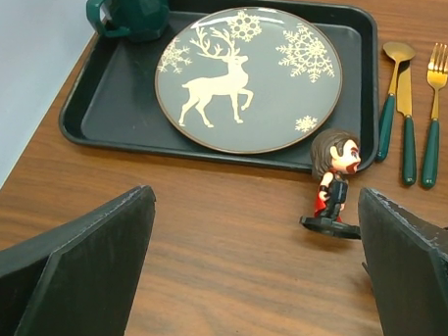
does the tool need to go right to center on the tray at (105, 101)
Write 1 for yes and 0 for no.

0

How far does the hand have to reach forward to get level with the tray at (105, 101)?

24.5 cm

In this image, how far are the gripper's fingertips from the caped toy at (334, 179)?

20.3 cm

